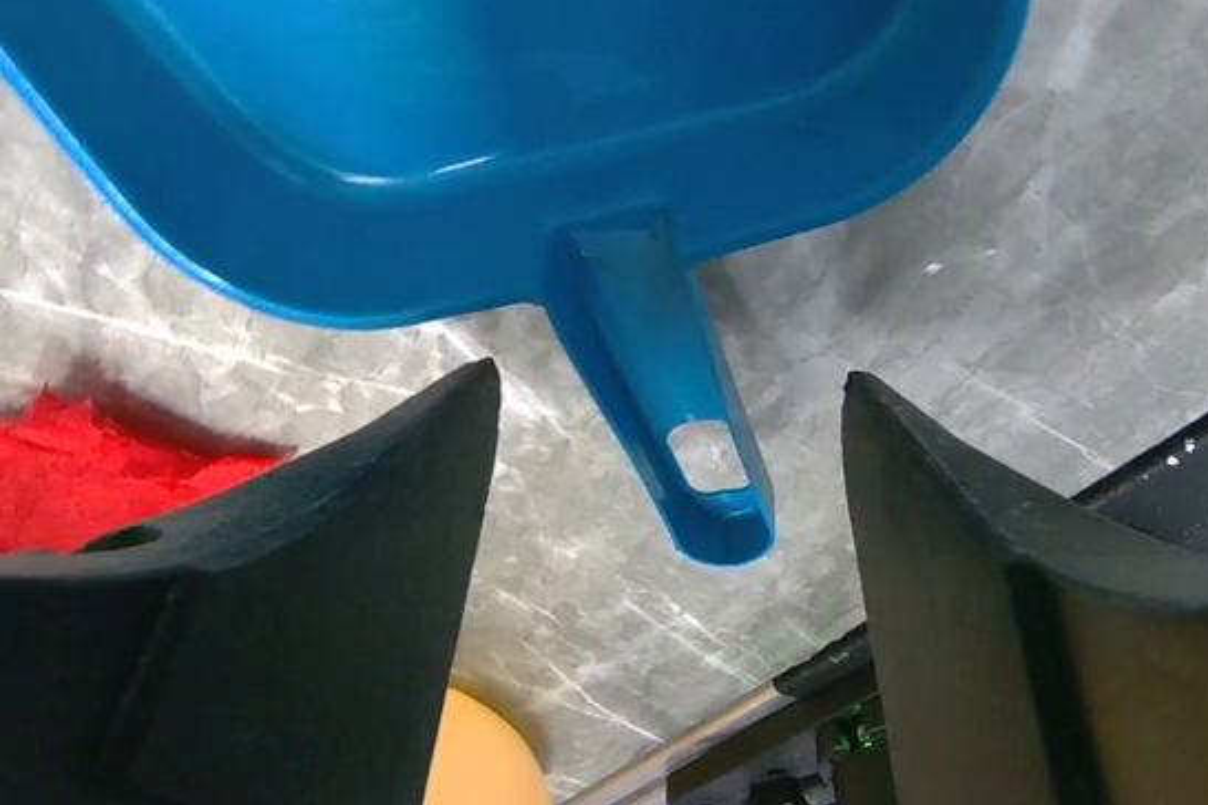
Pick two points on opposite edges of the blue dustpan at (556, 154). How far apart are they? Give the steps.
Real size ≈ 10.9 cm
Edges: (71, 154), (943, 154)
Apparent size = 943 - 71 = 872 px
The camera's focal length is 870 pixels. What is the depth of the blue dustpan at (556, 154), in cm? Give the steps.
Distance from the camera = focal length · real size / apparent size = 870 · 10.9 / 872 = 10.9 cm
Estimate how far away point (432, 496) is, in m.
0.11
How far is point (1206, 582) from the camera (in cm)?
6.3
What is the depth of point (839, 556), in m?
0.22
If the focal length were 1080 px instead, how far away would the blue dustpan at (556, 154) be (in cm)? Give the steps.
Distance from the camera = focal length · real size / apparent size = 1080 · 10.9 / 872 = 13.5 cm
